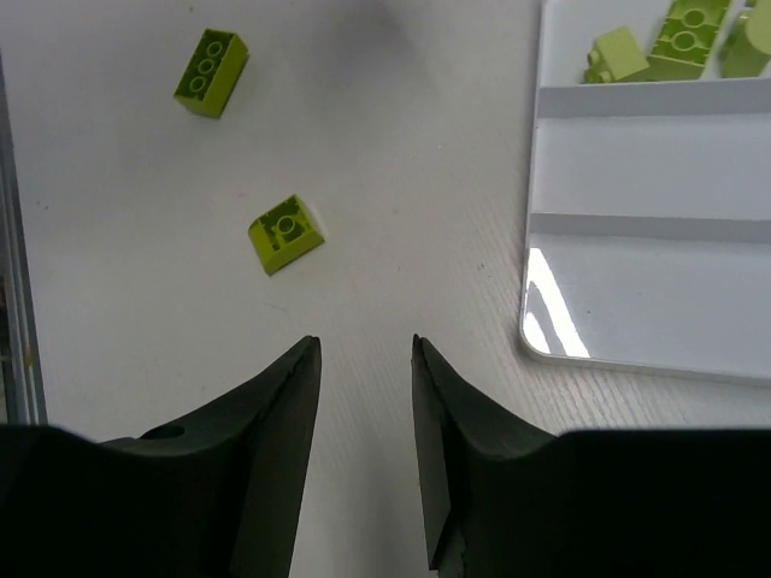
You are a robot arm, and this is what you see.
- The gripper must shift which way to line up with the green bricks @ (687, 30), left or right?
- Right
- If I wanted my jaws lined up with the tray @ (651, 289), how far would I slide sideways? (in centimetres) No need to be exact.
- Right by 16 cm
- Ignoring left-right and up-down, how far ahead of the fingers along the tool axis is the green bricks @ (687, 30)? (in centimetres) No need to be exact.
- 21 cm
